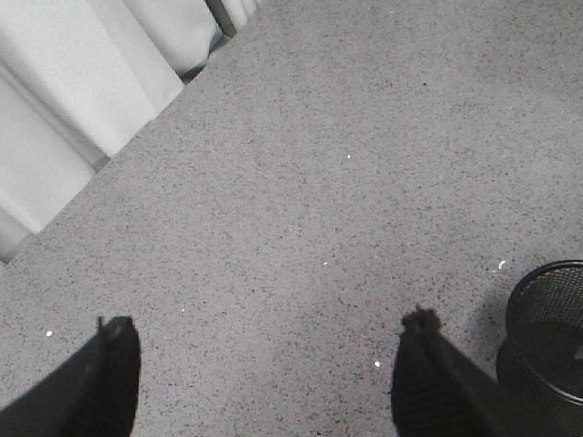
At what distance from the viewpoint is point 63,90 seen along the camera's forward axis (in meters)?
0.524

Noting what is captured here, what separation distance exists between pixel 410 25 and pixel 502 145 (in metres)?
0.196

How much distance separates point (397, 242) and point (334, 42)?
0.902 feet

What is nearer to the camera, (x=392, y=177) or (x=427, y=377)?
(x=427, y=377)

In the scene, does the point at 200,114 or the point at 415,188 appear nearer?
the point at 415,188

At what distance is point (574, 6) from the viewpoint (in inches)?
24.15

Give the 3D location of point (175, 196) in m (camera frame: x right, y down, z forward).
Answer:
(-0.118, -0.022, 0.567)

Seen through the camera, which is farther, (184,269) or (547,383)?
(184,269)

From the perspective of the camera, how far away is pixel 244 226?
1.751 feet

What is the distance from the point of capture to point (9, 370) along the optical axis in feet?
1.621

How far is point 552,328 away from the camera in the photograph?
43.8 cm

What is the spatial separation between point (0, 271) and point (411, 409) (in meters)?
0.546

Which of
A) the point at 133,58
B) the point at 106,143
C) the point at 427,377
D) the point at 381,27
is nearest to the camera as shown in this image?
the point at 427,377

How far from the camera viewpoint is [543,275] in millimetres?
369

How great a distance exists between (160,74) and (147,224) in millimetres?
173

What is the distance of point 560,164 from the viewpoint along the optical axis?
0.513 metres

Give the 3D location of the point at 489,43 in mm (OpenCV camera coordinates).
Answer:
(211, -187, 606)

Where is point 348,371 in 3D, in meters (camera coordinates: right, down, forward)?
(0.044, 0.120, 0.445)

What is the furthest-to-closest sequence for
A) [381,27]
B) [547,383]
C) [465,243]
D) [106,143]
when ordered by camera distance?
[381,27] > [106,143] > [465,243] > [547,383]

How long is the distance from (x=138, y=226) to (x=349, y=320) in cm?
23.2

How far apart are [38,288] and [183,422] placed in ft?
0.671

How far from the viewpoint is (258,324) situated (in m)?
0.479

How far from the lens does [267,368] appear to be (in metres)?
0.458
